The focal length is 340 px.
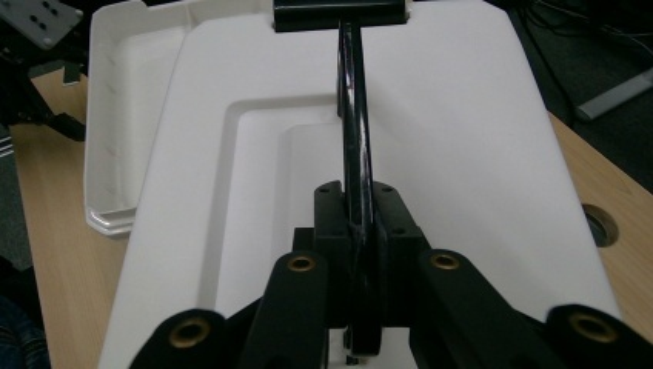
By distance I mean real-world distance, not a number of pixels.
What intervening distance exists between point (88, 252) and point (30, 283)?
155 mm

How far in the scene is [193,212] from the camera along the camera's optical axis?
0.184 meters

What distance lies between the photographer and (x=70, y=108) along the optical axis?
44.0cm

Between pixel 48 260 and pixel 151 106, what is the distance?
19.0 cm

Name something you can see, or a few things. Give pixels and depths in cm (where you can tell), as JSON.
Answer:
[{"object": "latch", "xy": [339, 13]}, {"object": "box", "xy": [116, 131], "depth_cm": 32.1}, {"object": "handle", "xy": [353, 116], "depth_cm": 9.6}, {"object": "lid", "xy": [476, 154], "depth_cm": 18.6}]

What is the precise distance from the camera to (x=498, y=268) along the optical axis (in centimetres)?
16.0

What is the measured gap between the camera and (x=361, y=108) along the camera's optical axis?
0.097m

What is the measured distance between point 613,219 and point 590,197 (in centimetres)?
2.9

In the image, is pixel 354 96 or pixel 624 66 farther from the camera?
pixel 624 66

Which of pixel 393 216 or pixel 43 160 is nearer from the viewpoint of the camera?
pixel 393 216

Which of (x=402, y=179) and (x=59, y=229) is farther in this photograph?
(x=59, y=229)

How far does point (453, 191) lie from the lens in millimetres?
178

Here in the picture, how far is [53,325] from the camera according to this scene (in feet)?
1.017

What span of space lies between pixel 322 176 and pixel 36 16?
0.999 feet

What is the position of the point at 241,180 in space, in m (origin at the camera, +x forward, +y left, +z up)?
(0.199, 0.050, 0.002)

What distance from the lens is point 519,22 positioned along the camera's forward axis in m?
1.504

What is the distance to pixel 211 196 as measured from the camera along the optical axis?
18.7cm

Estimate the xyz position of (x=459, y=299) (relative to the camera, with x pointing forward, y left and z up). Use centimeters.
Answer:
(6.0, -2.4, -2.1)
